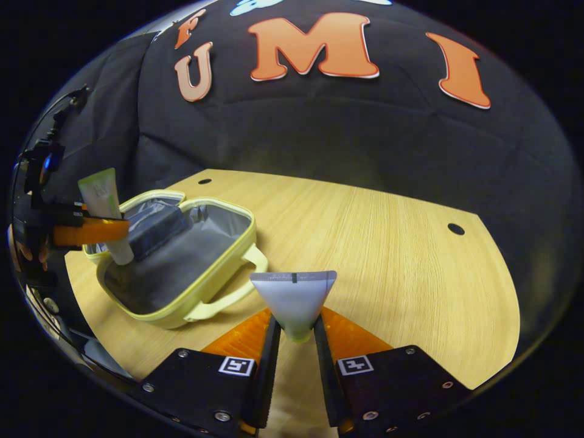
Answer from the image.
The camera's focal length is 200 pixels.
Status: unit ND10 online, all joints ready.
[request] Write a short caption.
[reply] A gripper holds a tube over a wooden table beside an open yellow case.
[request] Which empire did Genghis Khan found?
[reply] The Mongol Empire
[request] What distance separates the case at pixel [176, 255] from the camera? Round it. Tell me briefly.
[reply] Somewhere near 33 cm.
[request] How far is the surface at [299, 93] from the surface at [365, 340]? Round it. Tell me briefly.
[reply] ~59 cm
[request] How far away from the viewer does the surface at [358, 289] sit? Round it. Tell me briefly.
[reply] Looks like 27 cm.
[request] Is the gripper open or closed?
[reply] Closed on a tube
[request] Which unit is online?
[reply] ND10
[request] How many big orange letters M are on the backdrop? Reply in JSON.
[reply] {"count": 1}
